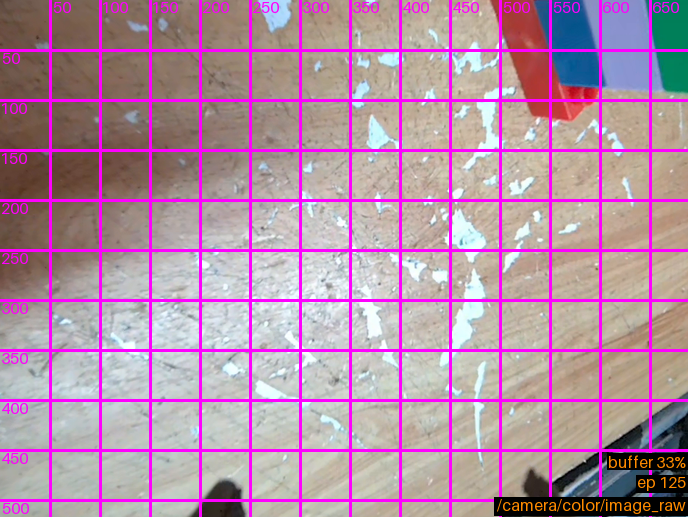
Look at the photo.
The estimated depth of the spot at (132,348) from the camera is 0.149 meters.
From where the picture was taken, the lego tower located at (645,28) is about 0.139 meters away.
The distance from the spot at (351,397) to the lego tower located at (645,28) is 0.148 meters.
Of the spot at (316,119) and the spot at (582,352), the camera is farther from the spot at (582,352).
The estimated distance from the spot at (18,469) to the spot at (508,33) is 0.195 meters.
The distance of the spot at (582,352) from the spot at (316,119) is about 0.194 meters.
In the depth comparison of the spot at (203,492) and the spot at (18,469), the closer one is the spot at (18,469).
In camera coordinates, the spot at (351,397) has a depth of 0.195 meters.
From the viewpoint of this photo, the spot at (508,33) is 0.180 meters away.
